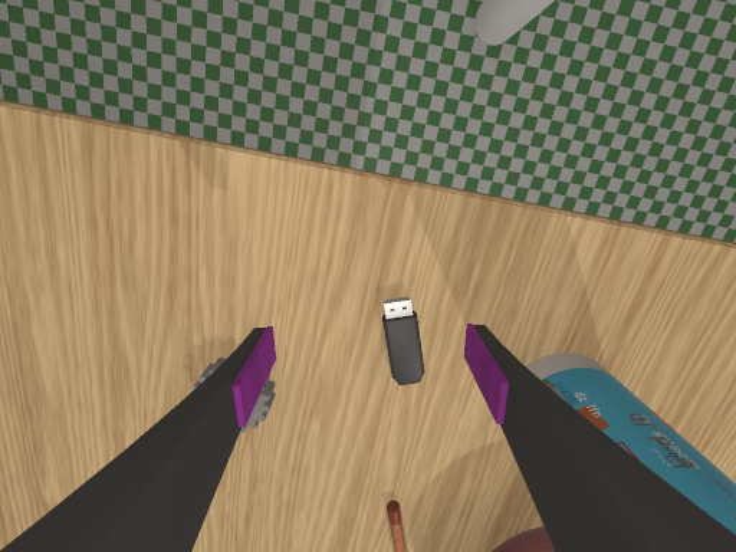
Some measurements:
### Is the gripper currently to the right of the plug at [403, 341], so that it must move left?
No.

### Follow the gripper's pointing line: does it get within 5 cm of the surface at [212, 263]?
No.

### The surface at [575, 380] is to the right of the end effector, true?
Yes.

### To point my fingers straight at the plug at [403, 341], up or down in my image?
Down.

